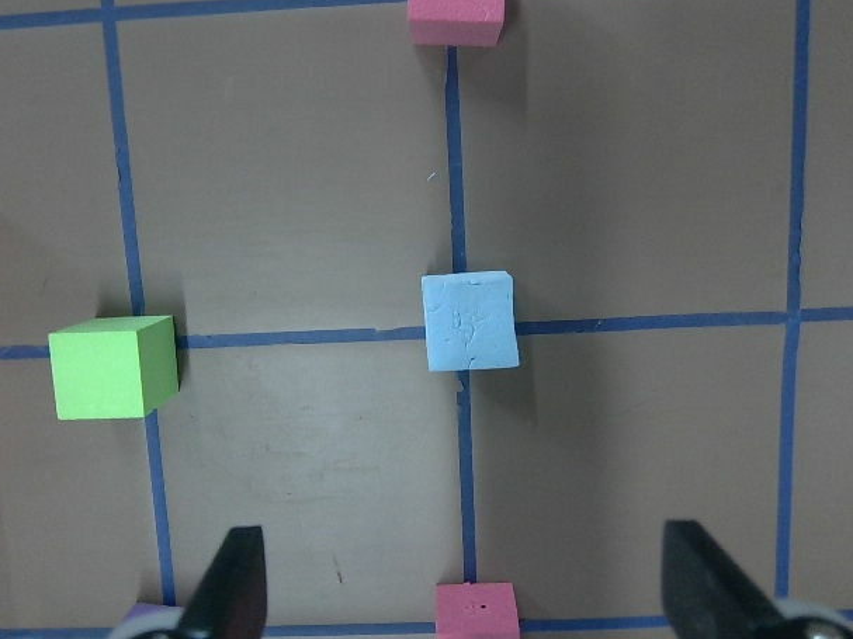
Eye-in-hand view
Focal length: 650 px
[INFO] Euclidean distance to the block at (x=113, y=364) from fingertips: 13.5 inches
